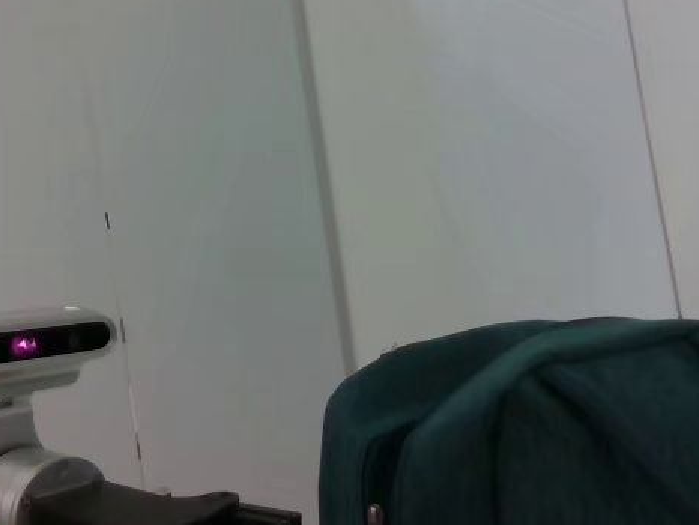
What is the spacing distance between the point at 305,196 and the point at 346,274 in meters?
0.150

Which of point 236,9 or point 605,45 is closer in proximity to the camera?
point 605,45

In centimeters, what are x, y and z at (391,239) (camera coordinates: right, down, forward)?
(5.9, -3.2, 127.4)

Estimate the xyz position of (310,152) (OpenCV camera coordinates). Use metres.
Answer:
(-0.065, -0.182, 1.499)

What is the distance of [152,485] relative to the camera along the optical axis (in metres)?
1.467

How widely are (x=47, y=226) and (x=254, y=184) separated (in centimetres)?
33.4

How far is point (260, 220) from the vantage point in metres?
1.489

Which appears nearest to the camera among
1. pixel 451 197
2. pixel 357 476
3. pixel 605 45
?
pixel 357 476

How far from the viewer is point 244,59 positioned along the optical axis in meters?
1.480

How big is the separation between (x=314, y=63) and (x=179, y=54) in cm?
22.1

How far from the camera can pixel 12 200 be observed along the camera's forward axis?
1.425 meters

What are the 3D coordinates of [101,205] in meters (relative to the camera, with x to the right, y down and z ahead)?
(-0.397, -0.092, 1.448)

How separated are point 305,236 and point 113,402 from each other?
40.6cm

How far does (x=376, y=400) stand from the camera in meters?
0.423

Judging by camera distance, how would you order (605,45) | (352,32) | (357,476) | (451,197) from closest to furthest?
(357,476) < (605,45) < (451,197) < (352,32)

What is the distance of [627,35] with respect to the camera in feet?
2.550

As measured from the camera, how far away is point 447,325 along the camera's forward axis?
45.34 inches

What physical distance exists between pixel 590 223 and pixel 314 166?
712 millimetres

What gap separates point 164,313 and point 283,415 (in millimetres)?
256

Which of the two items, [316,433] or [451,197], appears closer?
[451,197]

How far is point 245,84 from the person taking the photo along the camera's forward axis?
1481mm

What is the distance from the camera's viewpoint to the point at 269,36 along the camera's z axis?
4.876 ft
